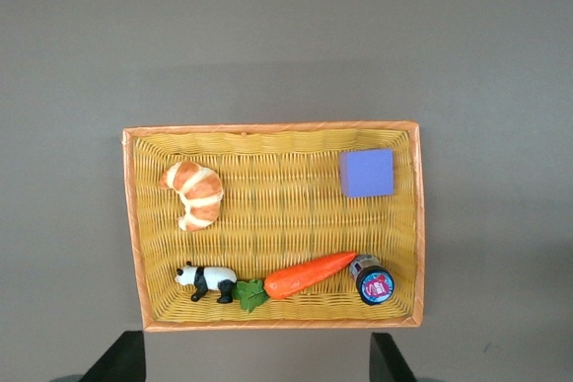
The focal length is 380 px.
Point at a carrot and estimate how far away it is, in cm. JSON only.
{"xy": [285, 282], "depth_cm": 55.3}
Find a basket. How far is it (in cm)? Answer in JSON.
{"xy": [288, 215], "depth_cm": 57.7}
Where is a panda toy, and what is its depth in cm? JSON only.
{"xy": [220, 279], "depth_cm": 55.8}
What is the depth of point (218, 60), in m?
0.555
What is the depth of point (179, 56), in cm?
55.5
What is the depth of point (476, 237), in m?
0.586
